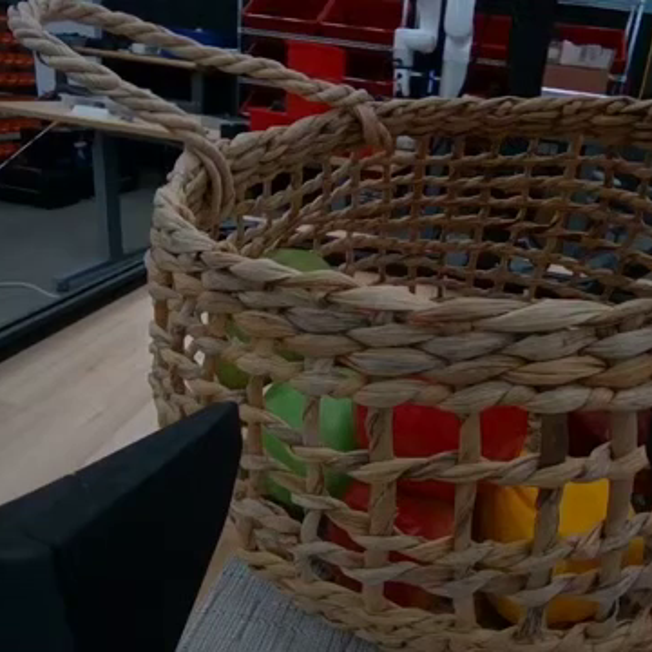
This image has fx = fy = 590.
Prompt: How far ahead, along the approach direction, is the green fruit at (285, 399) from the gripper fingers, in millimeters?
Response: Along the gripper's pointing direction, the green fruit at (285, 399) lies ahead of the fingertips by 72 millimeters.

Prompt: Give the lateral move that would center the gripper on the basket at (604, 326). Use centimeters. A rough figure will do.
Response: For the fingers to line up with the basket at (604, 326), the hand should shift 4 centimeters right.

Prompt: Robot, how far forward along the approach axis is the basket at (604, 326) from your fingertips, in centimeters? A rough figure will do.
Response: The forward offset of the basket at (604, 326) from the gripper's fingertips along the gripper's pointing direction is 4 centimeters.

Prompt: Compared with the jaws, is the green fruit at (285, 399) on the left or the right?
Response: In this image, the green fruit at (285, 399) sits on the gripper's left.

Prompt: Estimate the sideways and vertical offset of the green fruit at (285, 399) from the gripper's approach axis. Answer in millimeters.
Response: To center the green fruit at (285, 399) on the tool axis, the gripper moves 48 millimeters left and 29 millimeters down.

